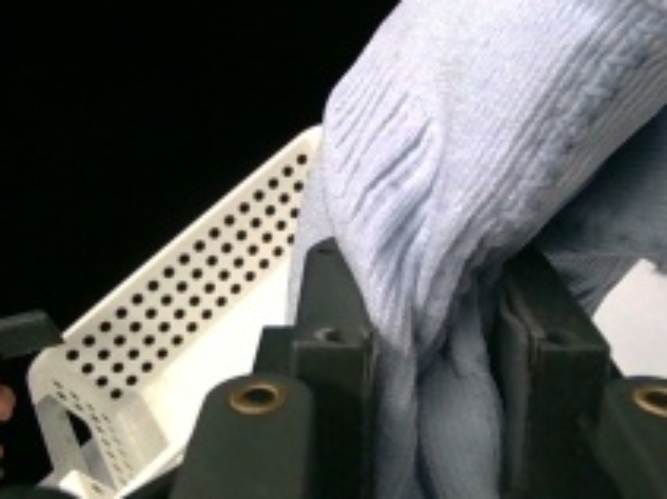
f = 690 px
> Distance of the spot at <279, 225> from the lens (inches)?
Depth: 20.7 inches.
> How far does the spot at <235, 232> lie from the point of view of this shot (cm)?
It's roughly 50.7 centimeters from the lens.
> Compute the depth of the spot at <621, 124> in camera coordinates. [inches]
Its depth is about 3.2 inches.
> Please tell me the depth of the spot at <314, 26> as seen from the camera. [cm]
117.5 centimeters.
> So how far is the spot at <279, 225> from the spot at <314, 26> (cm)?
About 74.6 centimeters, straight-line.
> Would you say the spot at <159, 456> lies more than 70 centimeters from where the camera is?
Nope.
